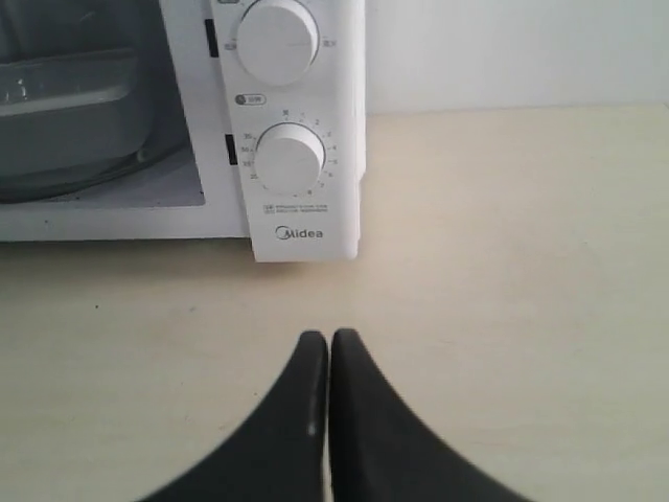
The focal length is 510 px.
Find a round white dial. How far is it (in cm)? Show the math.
Location: (277, 36)
Edge pixels: (237, 42), (318, 42)
Size in pixels = 318 - 237 = 81 px
Real size ~ 4.5 cm
Distance = focal length * real size / size in pixels = 510 * 4.5 / 81 = 28.3 cm
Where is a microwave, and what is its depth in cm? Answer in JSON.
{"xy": [161, 119], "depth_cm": 47.1}
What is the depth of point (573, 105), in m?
0.653
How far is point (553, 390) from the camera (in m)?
0.314
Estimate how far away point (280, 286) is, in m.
0.410
